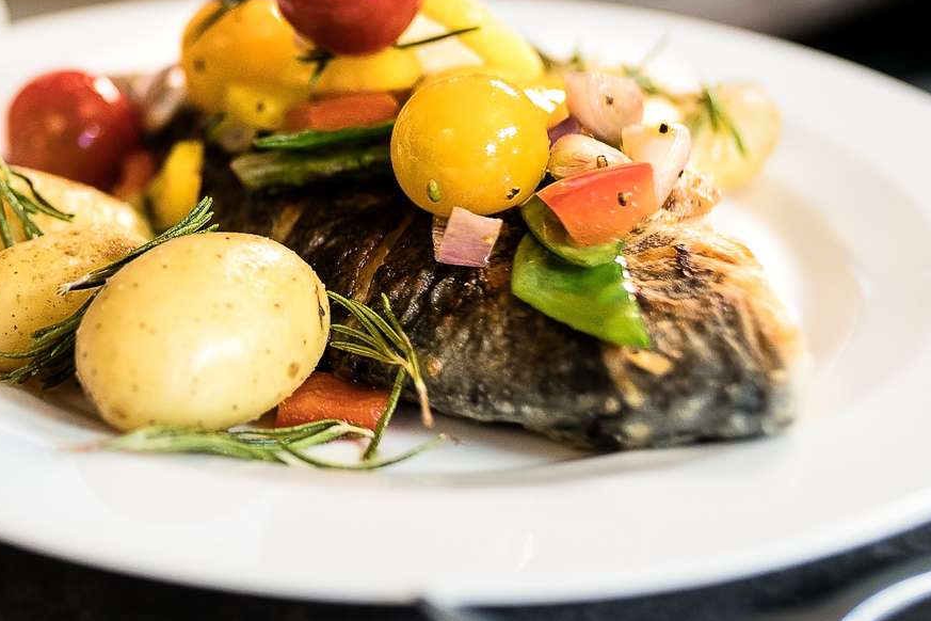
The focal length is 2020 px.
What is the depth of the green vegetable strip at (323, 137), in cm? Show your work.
Endpoints: (253, 146), (390, 131)
True size ≈ 2.7 cm
Apparent size = √((390 − 253)² + (146 − 131)²) = 138 px
Depth = focal length × true size / apparent size = 2020 × 2.7 / 138 = 39.5 cm
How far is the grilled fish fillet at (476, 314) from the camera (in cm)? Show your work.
Endpoints: (215, 218), (782, 307)
True size ≈ 9.9 cm
Apparent size = √((782 − 215)² + (307 − 218)²) = 574 px
Depth = focal length × true size / apparent size = 2020 × 9.9 / 574 = 34.8 cm
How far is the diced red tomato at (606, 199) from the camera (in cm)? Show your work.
Endpoints: (538, 197), (652, 170)
True size ≈ 2.1 cm
Apparent size = √((652 − 538)² + (197 − 170)²) = 117 px
Depth = focal length × true size / apparent size = 2020 × 2.1 / 117 = 36.3 cm
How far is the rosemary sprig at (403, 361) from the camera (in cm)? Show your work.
Endpoints: (329, 293), (376, 456)
True size ≈ 3.0 cm
Apparent size = √((376 − 329)² + (456 − 293)²) = 170 px
Depth = focal length × true size / apparent size = 2020 × 3.0 / 170 = 35.6 cm
